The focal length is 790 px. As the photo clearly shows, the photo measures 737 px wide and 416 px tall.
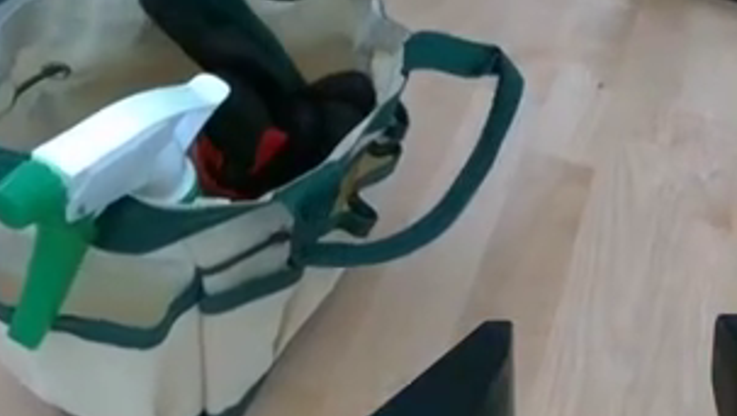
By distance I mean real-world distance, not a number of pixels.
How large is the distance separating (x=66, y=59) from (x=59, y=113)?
22 millimetres

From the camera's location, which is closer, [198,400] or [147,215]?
[147,215]

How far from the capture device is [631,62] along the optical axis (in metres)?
0.58

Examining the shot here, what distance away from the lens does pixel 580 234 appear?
45.5 cm

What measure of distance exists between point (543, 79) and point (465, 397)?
511 millimetres

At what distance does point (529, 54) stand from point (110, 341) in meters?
0.40

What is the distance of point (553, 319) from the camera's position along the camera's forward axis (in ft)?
1.35

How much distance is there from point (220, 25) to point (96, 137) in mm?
105

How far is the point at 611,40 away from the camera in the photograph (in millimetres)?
604

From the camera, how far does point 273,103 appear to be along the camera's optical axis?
1.095 ft

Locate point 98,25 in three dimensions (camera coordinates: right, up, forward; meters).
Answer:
(-0.108, 0.075, 0.352)

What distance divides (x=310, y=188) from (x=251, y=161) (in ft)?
0.20

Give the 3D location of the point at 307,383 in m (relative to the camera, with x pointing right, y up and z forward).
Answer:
(-0.027, -0.083, 0.385)

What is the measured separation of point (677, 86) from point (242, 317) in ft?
1.32

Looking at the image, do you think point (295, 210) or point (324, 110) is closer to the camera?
point (295, 210)

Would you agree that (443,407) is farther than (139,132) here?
No

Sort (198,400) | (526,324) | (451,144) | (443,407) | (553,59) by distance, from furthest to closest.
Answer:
(553,59) > (451,144) > (526,324) > (198,400) > (443,407)

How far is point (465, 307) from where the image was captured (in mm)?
416

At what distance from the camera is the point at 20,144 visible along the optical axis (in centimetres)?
33.7

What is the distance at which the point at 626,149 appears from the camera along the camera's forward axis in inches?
20.07

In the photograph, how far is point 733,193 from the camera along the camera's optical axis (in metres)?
0.48

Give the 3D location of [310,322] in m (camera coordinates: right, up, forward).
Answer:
(-0.027, -0.057, 0.410)

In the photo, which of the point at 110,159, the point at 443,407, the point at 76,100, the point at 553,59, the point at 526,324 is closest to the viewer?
the point at 443,407
